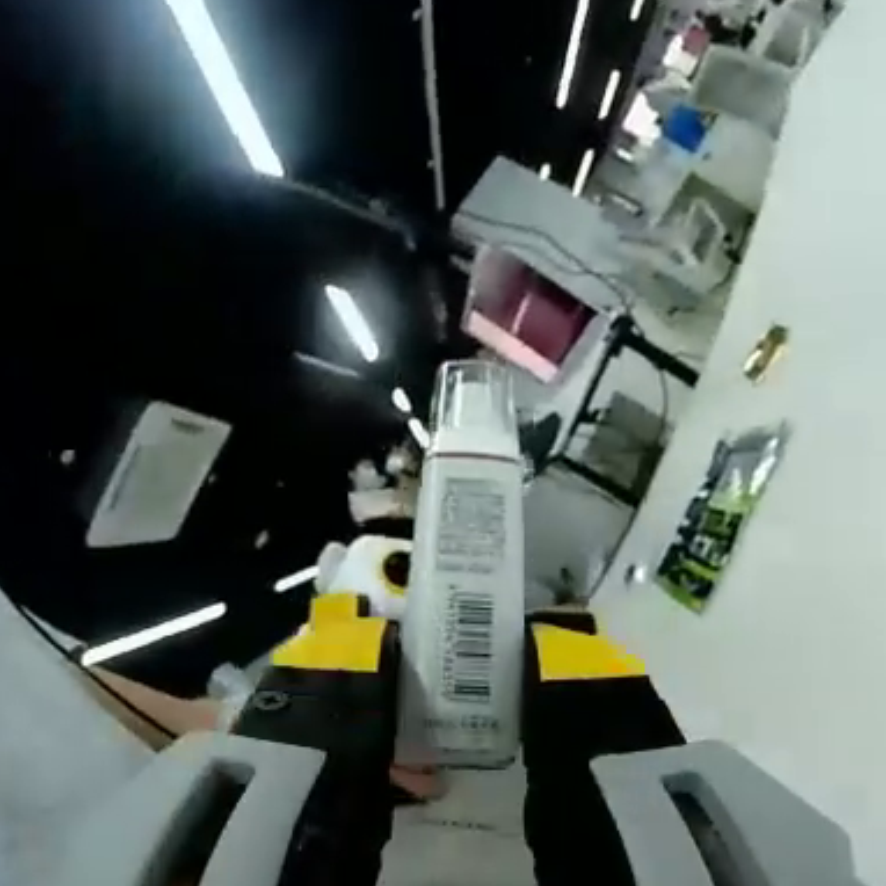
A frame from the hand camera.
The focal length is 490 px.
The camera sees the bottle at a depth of 10.6 centimetres.
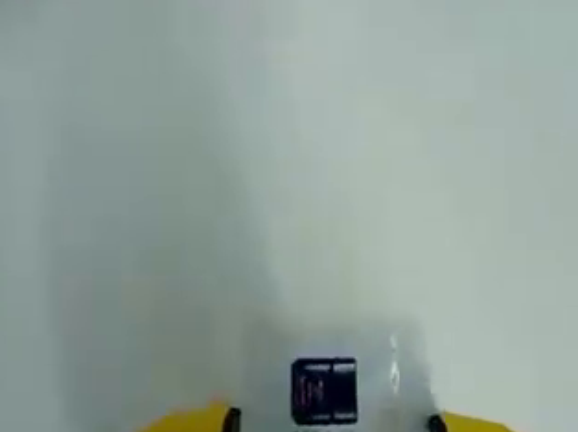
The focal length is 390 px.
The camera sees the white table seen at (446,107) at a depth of 14.5 centimetres.
